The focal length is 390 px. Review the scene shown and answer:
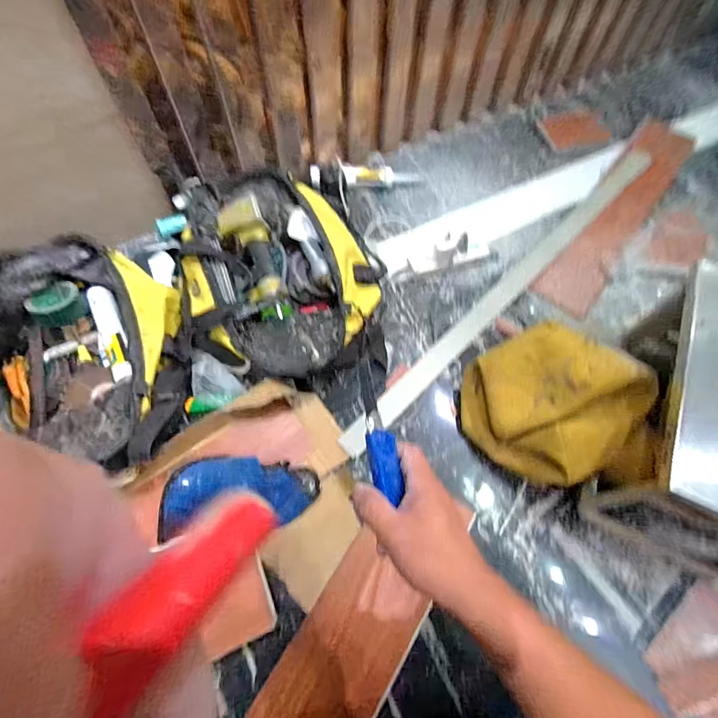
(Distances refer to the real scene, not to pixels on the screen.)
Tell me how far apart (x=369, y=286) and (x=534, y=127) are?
0.880 metres

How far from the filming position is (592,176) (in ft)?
3.659

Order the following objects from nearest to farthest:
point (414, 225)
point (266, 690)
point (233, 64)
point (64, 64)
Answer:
1. point (266, 690)
2. point (64, 64)
3. point (233, 64)
4. point (414, 225)

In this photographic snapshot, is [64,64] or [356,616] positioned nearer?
[356,616]

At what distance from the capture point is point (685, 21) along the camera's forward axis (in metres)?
1.296

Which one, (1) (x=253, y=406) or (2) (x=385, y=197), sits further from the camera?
(2) (x=385, y=197)

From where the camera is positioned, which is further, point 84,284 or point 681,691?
point 84,284

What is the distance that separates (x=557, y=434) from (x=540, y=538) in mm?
207

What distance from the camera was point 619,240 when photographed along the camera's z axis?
3.354 ft

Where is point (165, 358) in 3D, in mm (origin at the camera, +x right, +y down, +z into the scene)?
(-354, -1, 722)

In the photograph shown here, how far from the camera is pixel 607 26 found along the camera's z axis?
1.214m

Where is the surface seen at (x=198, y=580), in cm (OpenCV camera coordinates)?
(-26.2, 36.2, 64.4)

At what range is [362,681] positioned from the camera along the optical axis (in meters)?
0.609

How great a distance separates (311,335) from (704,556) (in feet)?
2.553

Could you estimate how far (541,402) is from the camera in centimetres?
66.4

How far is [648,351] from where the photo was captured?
2.494ft

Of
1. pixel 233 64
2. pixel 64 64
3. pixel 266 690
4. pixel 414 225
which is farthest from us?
pixel 414 225

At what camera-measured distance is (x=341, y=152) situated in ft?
3.644

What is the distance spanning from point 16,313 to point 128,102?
473mm

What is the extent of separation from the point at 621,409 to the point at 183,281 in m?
0.820

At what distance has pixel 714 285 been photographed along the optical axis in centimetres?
58.5

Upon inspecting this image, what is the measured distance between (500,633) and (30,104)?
1.104 meters

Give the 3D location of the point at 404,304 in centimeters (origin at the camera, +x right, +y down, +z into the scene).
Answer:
(10.4, -12.5, 90.8)
